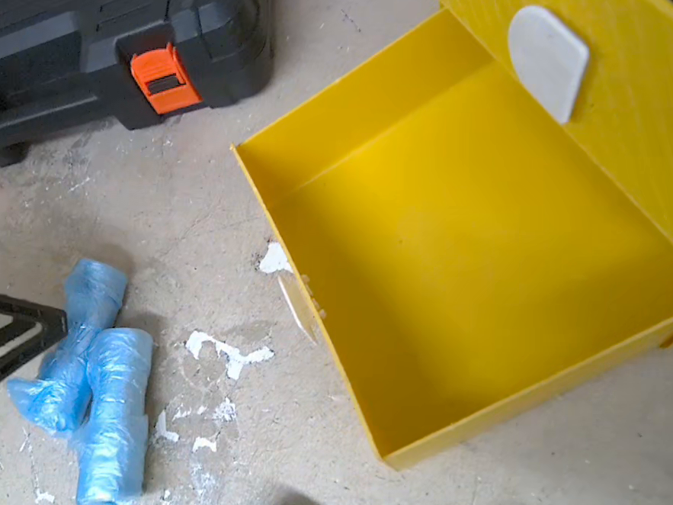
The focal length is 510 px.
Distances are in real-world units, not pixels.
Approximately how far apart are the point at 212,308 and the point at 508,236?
0.179m

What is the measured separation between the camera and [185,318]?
333mm

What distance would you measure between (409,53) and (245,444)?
0.228 metres

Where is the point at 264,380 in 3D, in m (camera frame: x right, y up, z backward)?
(-0.044, -0.073, -0.304)

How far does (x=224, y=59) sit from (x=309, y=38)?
87 mm

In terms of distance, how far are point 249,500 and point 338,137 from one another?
211 mm

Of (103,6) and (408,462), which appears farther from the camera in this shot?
(103,6)

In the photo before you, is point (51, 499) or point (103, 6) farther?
point (103, 6)

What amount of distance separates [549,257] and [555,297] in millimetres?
21

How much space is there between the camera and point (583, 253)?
0.298m

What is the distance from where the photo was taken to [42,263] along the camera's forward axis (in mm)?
378

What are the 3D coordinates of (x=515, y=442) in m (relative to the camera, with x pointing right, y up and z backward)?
(0.085, -0.089, -0.270)

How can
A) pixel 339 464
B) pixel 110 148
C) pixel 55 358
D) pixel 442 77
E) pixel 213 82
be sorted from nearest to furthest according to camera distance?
1. pixel 339 464
2. pixel 55 358
3. pixel 442 77
4. pixel 213 82
5. pixel 110 148

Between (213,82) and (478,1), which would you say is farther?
(213,82)

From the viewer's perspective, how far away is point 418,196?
0.333 m

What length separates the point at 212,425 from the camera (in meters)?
0.297

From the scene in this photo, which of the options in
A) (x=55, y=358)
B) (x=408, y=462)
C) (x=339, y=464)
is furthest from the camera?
(x=55, y=358)

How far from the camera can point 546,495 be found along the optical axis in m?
0.258

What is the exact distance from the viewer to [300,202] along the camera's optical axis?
1.145ft

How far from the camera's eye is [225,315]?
1.077ft

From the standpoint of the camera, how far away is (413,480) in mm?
268

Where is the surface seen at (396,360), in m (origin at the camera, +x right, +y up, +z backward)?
(0.031, -0.057, -0.293)

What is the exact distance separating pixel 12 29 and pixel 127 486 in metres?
0.342
